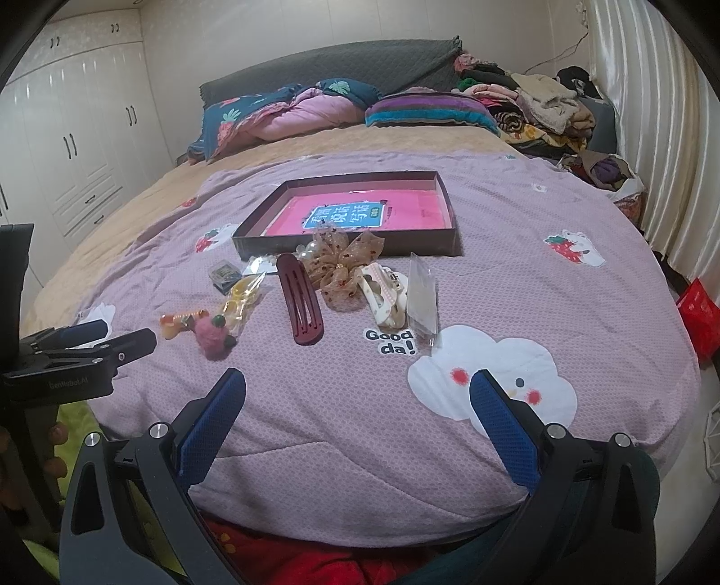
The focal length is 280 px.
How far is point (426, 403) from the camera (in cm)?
19.8
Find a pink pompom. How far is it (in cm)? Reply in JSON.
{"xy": [216, 342], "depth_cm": 24.4}
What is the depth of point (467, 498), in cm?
15.6
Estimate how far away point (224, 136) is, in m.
1.16
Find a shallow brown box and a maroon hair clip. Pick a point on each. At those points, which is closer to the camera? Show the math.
Shallow brown box: at (426, 242), depth ≈ 32.3 cm
Maroon hair clip: at (303, 307), depth ≈ 28.2 cm
Depths: 28.2 < 32.3
Answer: maroon hair clip
